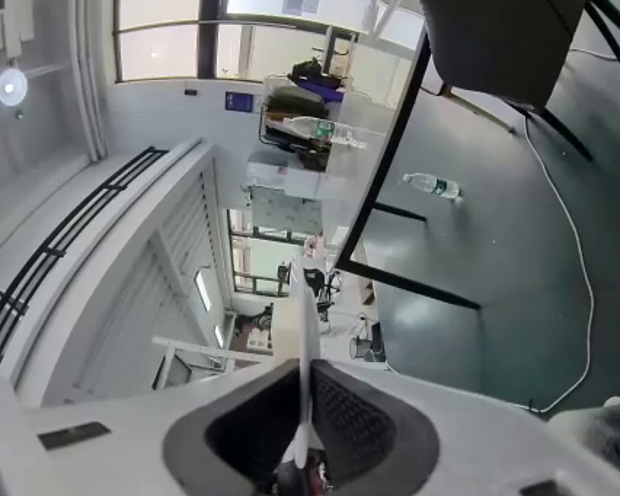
<question>What is the depth value of the point at (303, 166)?
a: 3.54 m
b: 6.66 m
c: 12.50 m
d: 1.89 m</question>
<answer>a</answer>
<question>What's the distance to the point at (217, 69) from the camera position?
a: 4.54 m
b: 2.91 m</question>
<answer>b</answer>
<question>Camera distance of the point at (322, 275)?
a: 2.29 m
b: 7.79 m
c: 4.22 m</question>
<answer>c</answer>
<question>The point at (344, 70) vs the point at (424, 341): is the first one nearer the camera?
a: No
b: Yes</question>
<answer>a</answer>
<question>Checking: how far is the point at (338, 88) from my camera right now?
a: 2.81 m
b: 5.36 m
c: 1.47 m
d: 0.77 m</question>
<answer>a</answer>
<question>So how far is the point at (322, 275) from the point at (303, 166)?
a: 1.19 m
b: 0.70 m
c: 2.04 m
d: 0.41 m</question>
<answer>c</answer>
<question>What depth does the camera see the point at (416, 296) at?
a: 0.29 m
b: 1.36 m
c: 2.95 m
d: 0.63 m</question>
<answer>b</answer>
<question>What's the length of the vector from the point at (416, 296) to the point at (217, 69)?
a: 8.30 m
b: 4.27 m</question>
<answer>b</answer>
